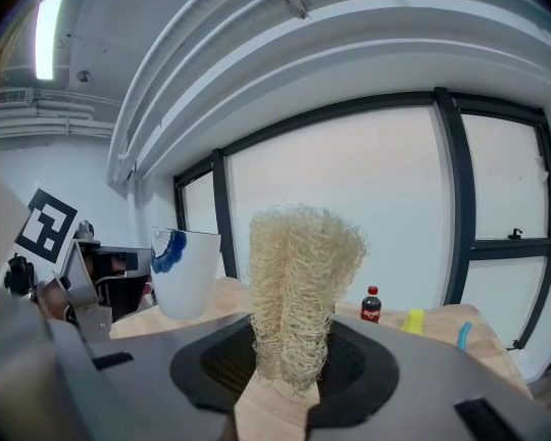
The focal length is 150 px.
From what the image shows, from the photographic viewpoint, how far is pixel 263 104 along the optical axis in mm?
813

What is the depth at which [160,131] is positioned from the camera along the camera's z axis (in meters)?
1.14

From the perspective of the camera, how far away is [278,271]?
0.259ft

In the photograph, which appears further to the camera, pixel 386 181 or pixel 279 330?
pixel 386 181

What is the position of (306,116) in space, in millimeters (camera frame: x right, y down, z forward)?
(195, -682, 907)

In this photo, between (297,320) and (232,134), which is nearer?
(297,320)

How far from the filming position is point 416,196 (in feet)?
2.13

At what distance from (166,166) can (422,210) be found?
223.1 cm

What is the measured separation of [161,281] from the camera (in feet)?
0.44

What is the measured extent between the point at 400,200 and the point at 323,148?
555 mm

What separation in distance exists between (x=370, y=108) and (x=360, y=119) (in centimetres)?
9.4

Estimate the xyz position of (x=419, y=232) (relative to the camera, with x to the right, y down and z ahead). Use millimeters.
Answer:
(785, 47, 643)

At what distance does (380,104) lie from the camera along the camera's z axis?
67.6cm

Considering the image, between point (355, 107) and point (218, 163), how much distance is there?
3.774 ft

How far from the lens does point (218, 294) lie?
0.75 m

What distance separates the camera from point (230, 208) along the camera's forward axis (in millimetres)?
1394

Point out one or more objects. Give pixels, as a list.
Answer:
- pale yellow scrubby sponge (296, 288)

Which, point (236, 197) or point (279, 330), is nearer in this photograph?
point (279, 330)
